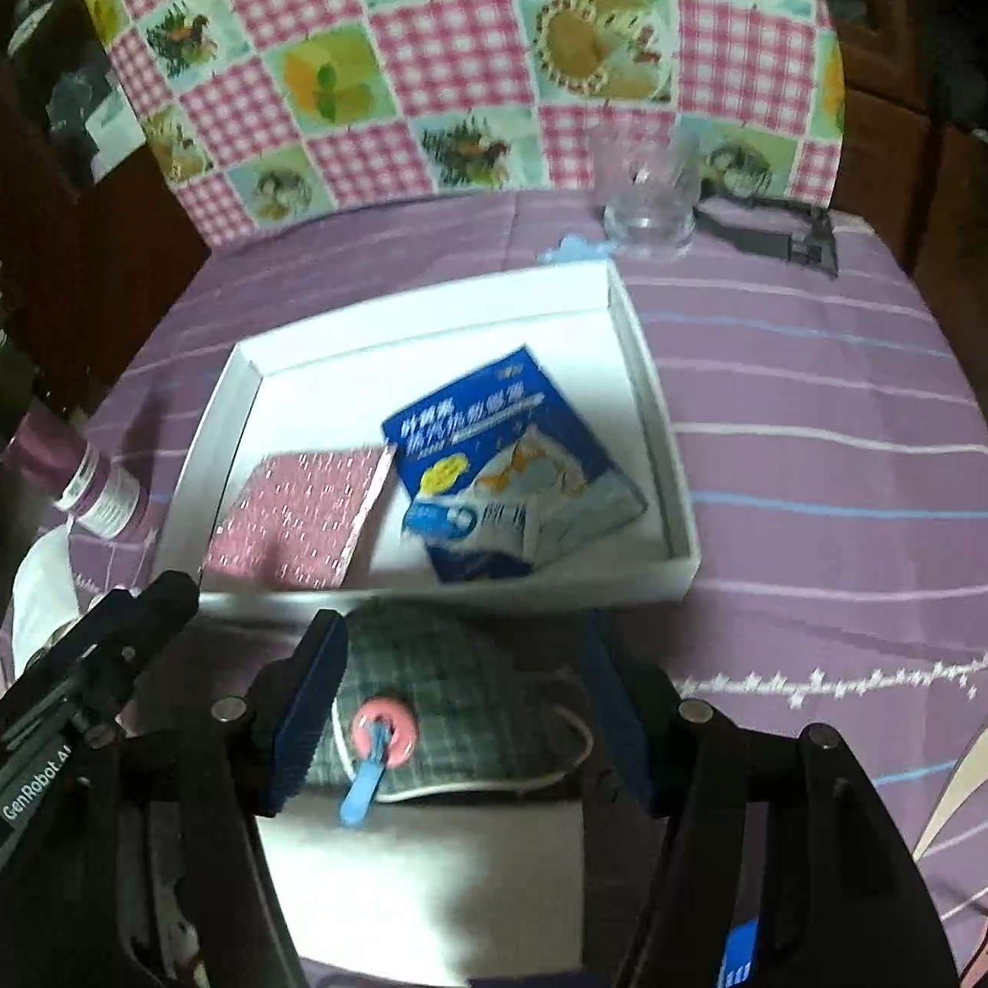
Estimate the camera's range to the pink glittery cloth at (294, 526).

21.7 centimeters

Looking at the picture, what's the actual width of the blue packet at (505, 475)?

10.3 centimeters

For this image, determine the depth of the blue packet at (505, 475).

22.5 centimeters

